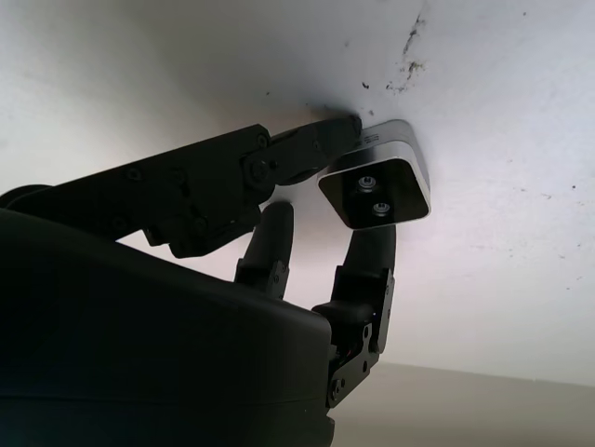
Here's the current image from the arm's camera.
which one closer to camera, point (485, 185) or point (538, 258)? point (485, 185)
whats closer to the camera point (423, 291) or point (335, 231) point (335, 231)
Could you work out the distance between point (538, 258) and point (332, 212)? In inches, please. Roughly is fine. approx. 6 inches
Could you work out the distance between point (485, 185) and point (238, 411)? In inches, please. Roughly is fine. approx. 6 inches
distance camera point (243, 323)
In inches, please. Roughly is fine. approx. 3 inches
What's the distance between point (423, 291) and point (335, 231)? In inches, please. Roughly is fine. approx. 5 inches
